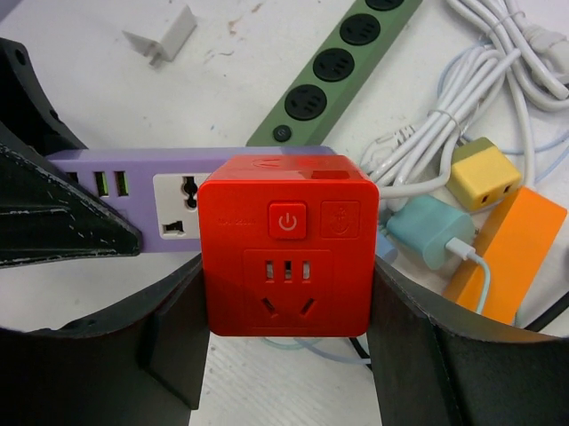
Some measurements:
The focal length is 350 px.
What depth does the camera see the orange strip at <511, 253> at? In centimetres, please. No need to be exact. 21 centimetres.
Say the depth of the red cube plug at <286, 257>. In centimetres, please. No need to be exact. 11 centimetres.
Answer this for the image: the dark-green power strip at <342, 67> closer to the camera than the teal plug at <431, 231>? No.
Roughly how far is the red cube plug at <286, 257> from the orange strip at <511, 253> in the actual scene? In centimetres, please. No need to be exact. 17 centimetres.
